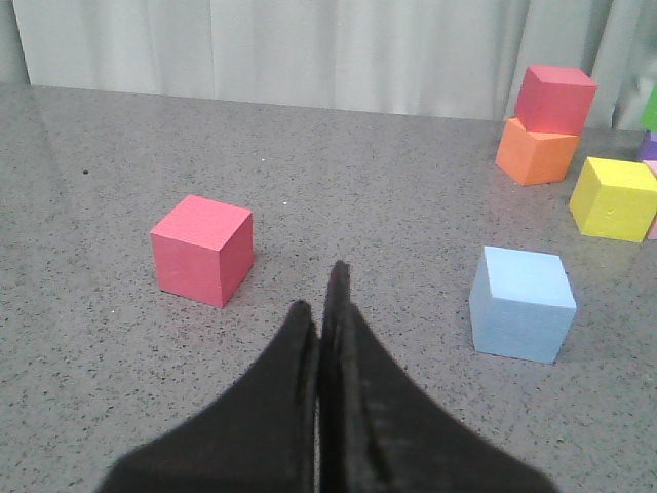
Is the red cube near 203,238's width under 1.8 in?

No.

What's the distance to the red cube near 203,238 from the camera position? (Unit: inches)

Roughly 15.4 in.

